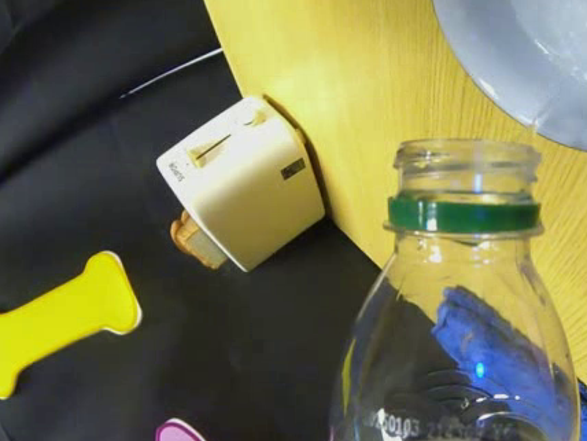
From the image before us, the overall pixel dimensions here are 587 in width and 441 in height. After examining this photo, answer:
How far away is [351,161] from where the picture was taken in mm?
444

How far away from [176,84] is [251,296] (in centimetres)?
38.0

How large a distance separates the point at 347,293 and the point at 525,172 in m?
0.50

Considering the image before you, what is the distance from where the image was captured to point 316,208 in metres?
0.62

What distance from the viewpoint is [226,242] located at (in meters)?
0.56

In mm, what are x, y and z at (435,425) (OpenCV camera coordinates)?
(25, 45, 73)

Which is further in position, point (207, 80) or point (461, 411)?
point (207, 80)

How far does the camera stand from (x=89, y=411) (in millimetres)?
497

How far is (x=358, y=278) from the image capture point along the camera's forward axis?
58.1 cm

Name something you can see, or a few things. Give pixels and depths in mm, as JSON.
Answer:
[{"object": "open grey teacup", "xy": [580, 15], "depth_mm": 90}]

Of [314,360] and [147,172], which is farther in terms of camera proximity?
[147,172]

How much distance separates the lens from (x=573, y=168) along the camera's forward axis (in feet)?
0.61

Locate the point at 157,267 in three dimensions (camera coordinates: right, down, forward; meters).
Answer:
(-0.214, 0.073, 0.654)

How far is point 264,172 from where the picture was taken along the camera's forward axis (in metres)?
0.52

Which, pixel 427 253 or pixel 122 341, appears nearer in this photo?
pixel 427 253

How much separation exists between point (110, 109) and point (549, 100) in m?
0.67

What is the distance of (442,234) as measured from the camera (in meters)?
0.08

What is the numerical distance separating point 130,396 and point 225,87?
507 millimetres
